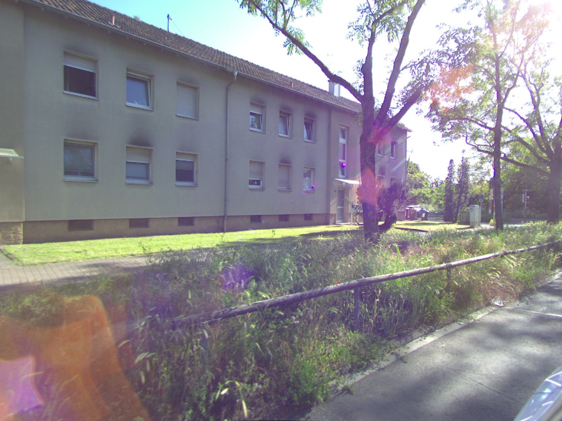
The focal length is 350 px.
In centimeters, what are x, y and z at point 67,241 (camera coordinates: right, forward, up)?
(-664, 1079, -92)

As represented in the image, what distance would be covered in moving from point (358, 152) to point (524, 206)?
38.2 metres

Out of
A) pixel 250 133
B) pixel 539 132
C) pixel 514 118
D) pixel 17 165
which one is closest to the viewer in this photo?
pixel 17 165

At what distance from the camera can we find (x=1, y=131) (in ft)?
32.8

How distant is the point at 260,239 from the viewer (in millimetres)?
12173

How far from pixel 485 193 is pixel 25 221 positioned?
51.0m

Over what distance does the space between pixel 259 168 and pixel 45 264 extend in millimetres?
11414

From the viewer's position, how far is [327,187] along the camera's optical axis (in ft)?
69.5

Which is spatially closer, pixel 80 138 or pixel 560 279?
pixel 560 279

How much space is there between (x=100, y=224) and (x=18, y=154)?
10.6 ft

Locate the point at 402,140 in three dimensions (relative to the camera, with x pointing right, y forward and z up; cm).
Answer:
(964, 2779, 537)

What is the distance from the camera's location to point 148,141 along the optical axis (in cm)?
1332

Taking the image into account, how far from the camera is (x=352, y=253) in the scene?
7.07 m

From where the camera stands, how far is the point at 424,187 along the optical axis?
6201 cm

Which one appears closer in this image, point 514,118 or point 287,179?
point 287,179

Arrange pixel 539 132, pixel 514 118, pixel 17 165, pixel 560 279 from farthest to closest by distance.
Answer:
1. pixel 514 118
2. pixel 539 132
3. pixel 17 165
4. pixel 560 279

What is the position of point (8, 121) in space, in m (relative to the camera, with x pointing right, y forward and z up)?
(-7.98, 10.10, 2.52)

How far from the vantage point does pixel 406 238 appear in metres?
9.24

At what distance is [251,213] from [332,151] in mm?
7029

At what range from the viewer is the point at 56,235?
11326mm

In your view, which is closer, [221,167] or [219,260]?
[219,260]

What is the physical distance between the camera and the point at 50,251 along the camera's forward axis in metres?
8.65

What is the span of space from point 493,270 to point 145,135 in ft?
39.2
